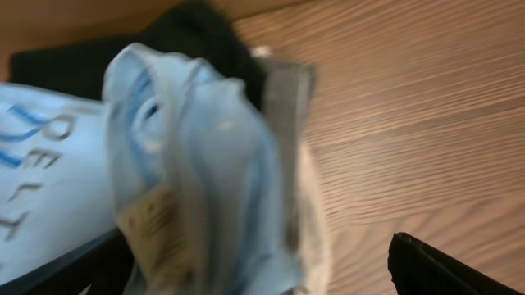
Measured sideways from the fingers, the position of the dark fabric at pixel (64, 69) is 131 mm to the left.
In the end effector frame, the vertical misalignment between the approach axis and the dark fabric at pixel (64, 69) is 42 mm up.
The forward distance from the fingertips along the tool axis to the dark fabric at pixel (64, 69) is 108 mm.
